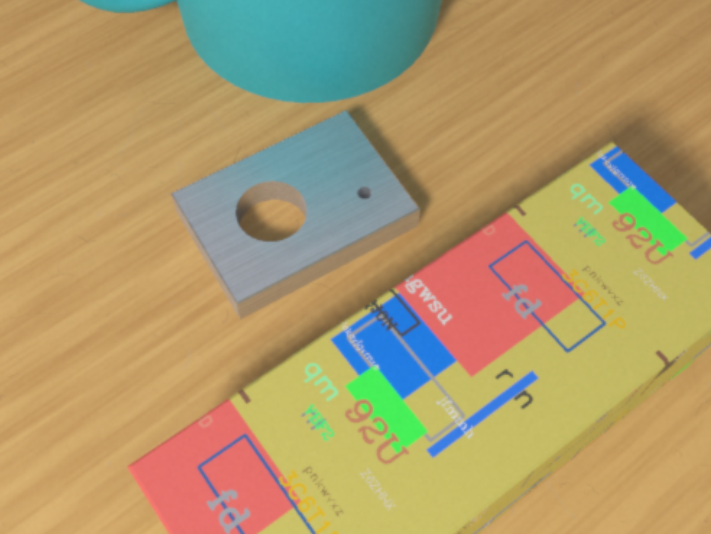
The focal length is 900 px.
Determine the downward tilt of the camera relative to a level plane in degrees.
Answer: 62
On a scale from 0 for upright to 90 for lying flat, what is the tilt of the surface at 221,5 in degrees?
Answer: 2
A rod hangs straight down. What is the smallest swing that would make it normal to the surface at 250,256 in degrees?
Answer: 0
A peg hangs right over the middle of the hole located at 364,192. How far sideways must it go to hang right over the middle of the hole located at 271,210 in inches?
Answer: 1
